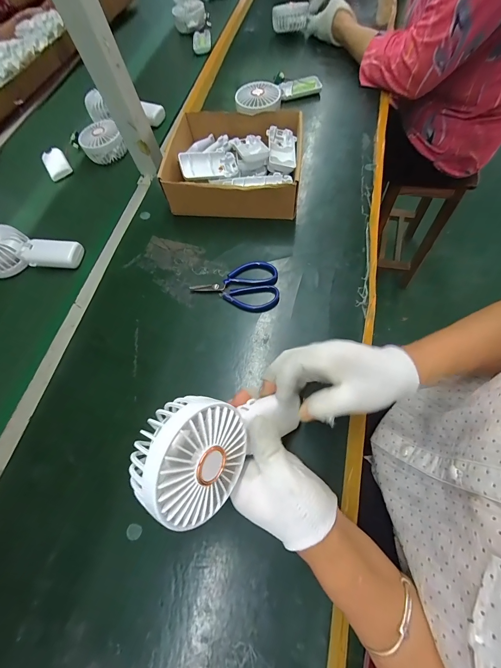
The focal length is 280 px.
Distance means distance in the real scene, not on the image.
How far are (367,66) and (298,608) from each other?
872mm

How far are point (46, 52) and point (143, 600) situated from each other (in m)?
1.13

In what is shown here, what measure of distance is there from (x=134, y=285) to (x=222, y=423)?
295mm

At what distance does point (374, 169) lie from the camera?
1.623 ft

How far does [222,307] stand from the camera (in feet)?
1.33

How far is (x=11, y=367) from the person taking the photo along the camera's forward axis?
53.4 cm

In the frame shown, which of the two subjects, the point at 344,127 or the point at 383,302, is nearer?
the point at 344,127

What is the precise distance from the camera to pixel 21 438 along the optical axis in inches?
14.10

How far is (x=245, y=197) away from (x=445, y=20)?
1.409 ft

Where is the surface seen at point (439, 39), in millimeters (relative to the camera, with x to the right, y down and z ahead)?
(312, -487, 467)

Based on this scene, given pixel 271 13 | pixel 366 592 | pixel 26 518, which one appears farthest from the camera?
pixel 271 13

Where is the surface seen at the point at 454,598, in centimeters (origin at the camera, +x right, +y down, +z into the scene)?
(15.3, 19.8, 21.3)

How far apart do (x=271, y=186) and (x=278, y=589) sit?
48.0 cm

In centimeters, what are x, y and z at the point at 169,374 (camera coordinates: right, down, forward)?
(-10.7, 5.3, 37.2)

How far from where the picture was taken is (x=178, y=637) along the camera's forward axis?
0.885ft

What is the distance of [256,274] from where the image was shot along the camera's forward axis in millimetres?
422

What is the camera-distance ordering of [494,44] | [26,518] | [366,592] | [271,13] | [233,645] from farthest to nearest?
[271,13] > [494,44] > [26,518] > [233,645] > [366,592]

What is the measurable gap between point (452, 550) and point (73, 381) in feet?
1.45

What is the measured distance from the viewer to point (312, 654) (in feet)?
0.84

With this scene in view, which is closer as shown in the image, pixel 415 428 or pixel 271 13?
pixel 415 428

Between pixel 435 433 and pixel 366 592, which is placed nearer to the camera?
pixel 366 592

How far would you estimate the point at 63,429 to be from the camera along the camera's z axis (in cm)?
35.6

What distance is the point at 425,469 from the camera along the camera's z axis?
1.023ft
